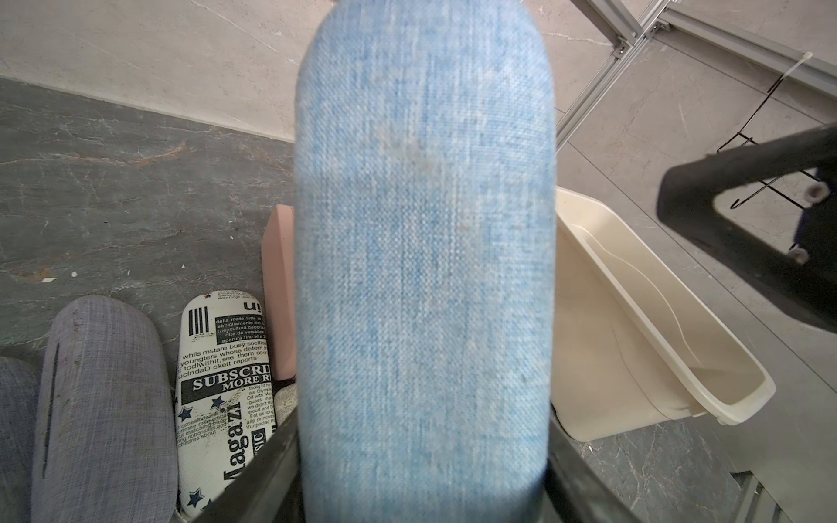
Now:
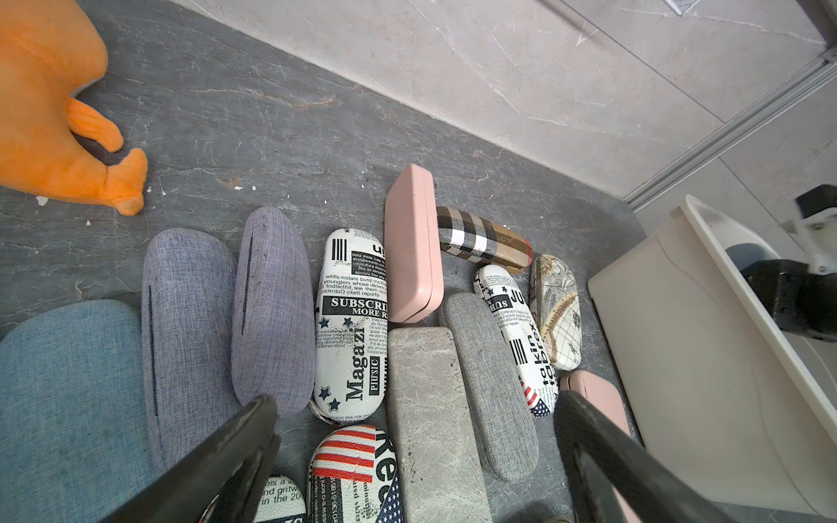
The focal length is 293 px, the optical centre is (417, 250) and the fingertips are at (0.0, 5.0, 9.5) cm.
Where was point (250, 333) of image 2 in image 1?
[54, 473]
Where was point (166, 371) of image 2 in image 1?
out of view
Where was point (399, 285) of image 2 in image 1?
[280, 339]
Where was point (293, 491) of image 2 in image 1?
out of view
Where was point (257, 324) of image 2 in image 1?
[65, 457]
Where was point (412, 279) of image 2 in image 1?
[289, 329]
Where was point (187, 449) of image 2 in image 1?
out of view
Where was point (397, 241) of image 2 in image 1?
[274, 290]
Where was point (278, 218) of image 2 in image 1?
[101, 308]
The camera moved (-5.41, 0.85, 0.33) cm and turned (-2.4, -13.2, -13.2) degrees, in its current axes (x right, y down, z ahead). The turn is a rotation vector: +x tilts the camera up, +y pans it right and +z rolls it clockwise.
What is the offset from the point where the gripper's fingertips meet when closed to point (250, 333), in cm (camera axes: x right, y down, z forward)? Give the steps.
In image 1: (54, 473)
Lens distortion: small
With the camera's turn undone = (54, 473) rotated by (2.4, 13.2, 13.2) degrees = (166, 349)
Shift in x = 166 - 250 = -84 px
Pixels from centre = 166 - 417 = -251 px
Depth = (focal length * move right - pixels from centre * move ahead) / shift = (293 * (-5.41) - (-251) * 0.33) / (-84) = (-1585.13 - (-82.83)) / (-84) = -1502.3 / (-84) = 17.9 cm
Right of the camera: about -10.2 cm
Down from the camera: about 4.8 cm
Offset = (right, down, depth) - fingertips = (-10.2, 4.8, 17.9) - (0.0, 5.0, 9.5) = (-10.2, -0.2, 8.4) cm
Between the fingers? no
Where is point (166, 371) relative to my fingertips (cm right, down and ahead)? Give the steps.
In image 1: out of view, so can't triangulate
Depth: about 16.5 cm
Right of the camera: about -14.2 cm
Down from the camera: about 6.4 cm
Offset = (right, down, depth) - fingertips = (-14.2, 6.4, 16.5) - (0.0, 5.0, 9.5) = (-14.2, 1.4, 7.0) cm
Between the fingers? no
